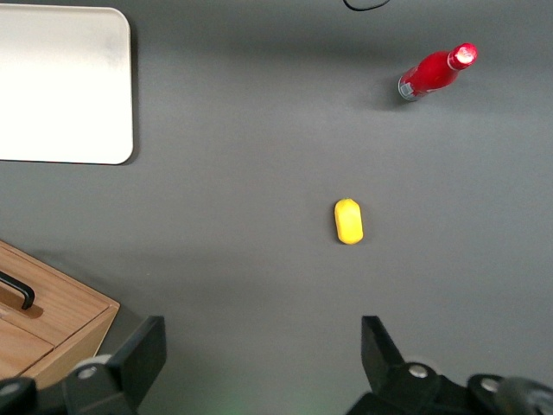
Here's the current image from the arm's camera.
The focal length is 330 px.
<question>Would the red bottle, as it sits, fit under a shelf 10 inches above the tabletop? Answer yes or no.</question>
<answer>Yes</answer>
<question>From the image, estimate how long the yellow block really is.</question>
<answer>3.2 inches</answer>
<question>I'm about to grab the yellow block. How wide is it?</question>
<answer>1.6 inches</answer>
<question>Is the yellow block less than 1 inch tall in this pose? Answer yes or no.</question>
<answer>No</answer>
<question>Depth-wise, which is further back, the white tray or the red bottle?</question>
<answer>The white tray</answer>
